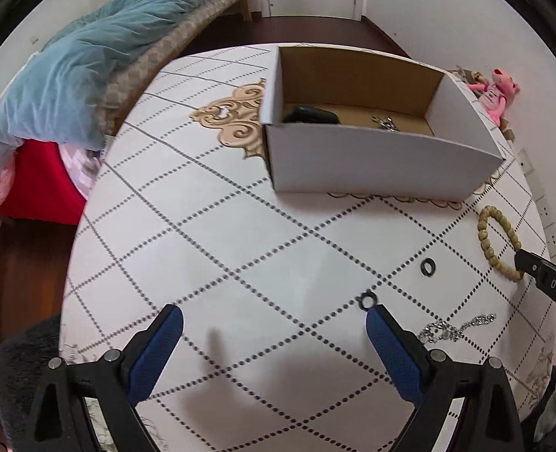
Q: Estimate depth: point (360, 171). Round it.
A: Somewhere near 15 cm.
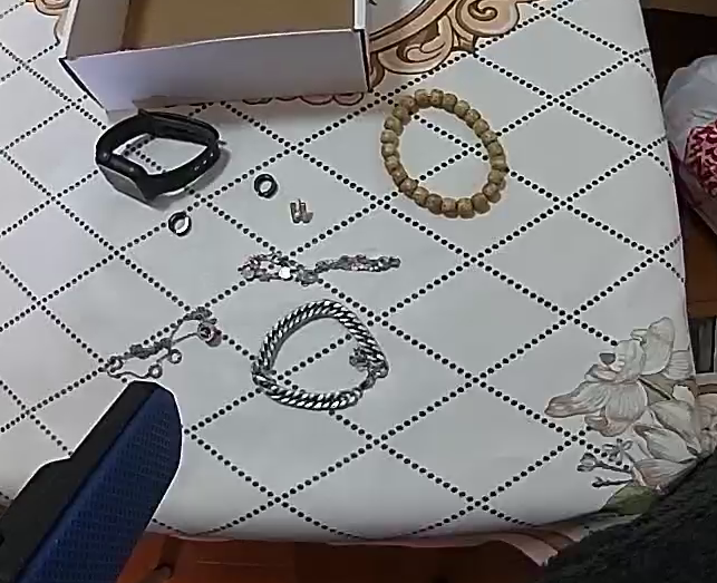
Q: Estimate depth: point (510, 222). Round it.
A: Somewhere near 39 cm.
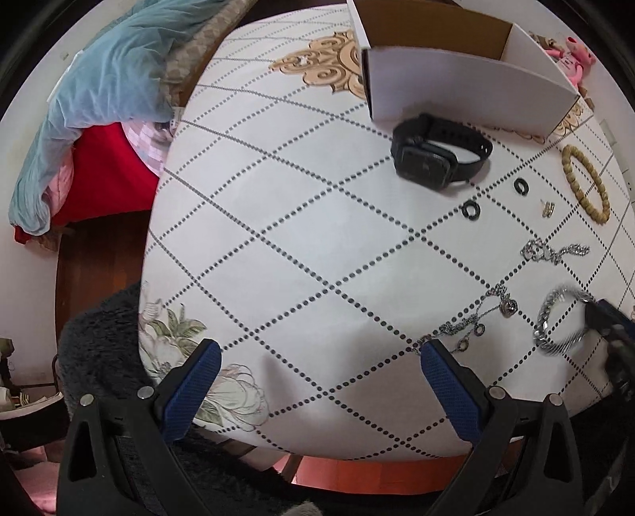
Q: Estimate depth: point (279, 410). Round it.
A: Somewhere near 14 cm.
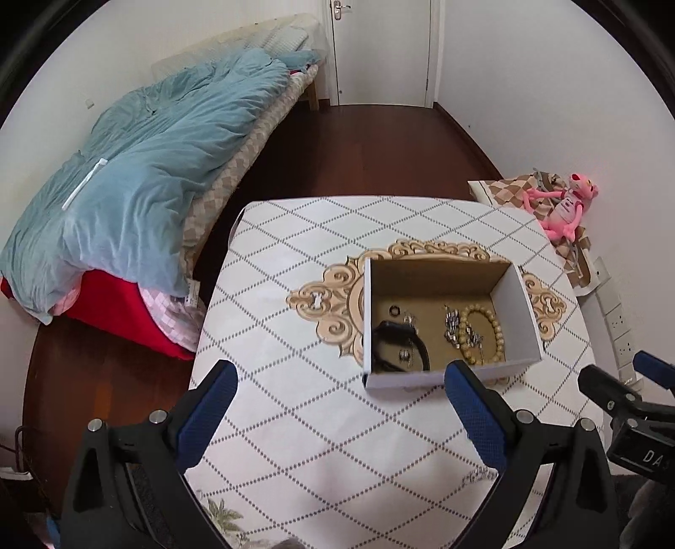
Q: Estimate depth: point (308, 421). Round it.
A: Somewhere near 24 cm.
